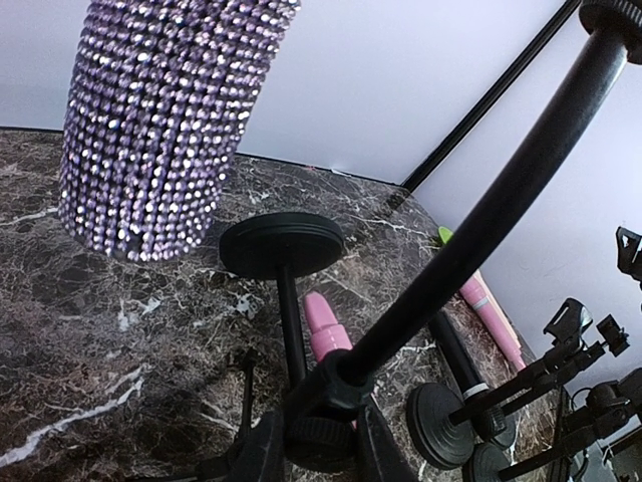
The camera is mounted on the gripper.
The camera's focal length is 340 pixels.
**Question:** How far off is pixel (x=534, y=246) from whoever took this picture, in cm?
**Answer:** about 78.4 cm

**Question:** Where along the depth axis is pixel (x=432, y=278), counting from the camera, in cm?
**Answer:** about 8.0 cm

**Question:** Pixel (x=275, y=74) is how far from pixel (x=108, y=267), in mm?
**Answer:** about 348 mm

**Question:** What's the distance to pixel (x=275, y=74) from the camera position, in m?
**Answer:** about 0.450 m

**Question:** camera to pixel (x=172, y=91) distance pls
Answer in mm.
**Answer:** about 63 mm

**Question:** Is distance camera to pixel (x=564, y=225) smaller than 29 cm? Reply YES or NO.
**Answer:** NO

